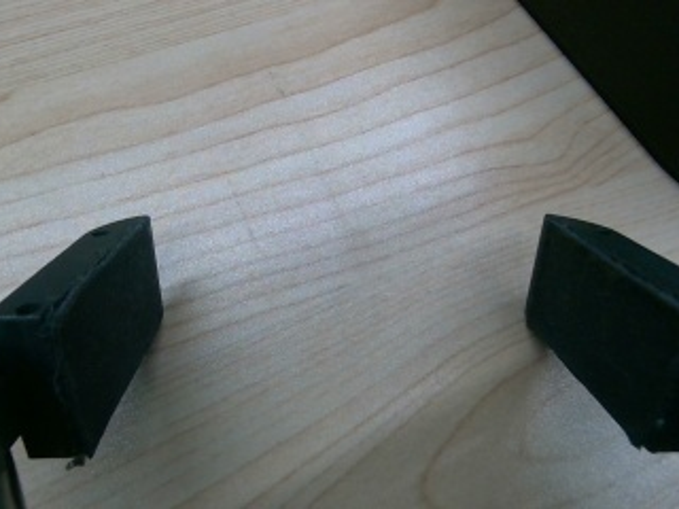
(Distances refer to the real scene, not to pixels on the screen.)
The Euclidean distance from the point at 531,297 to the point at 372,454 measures 1.8 in.
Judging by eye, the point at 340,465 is 3.5 in from the camera.
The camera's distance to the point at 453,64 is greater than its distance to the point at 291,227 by 1.0 in.
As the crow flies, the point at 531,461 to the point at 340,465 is 1.5 in.
